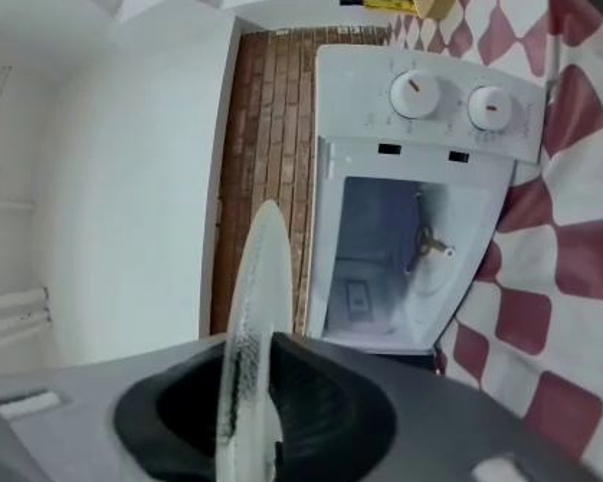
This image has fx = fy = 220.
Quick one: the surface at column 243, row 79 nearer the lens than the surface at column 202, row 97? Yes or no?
No
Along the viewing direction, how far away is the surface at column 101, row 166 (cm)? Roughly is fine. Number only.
83
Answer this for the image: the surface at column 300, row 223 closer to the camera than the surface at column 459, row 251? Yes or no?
No
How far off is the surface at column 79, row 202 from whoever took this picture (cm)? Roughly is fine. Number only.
85
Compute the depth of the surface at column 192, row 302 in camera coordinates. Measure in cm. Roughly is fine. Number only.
81
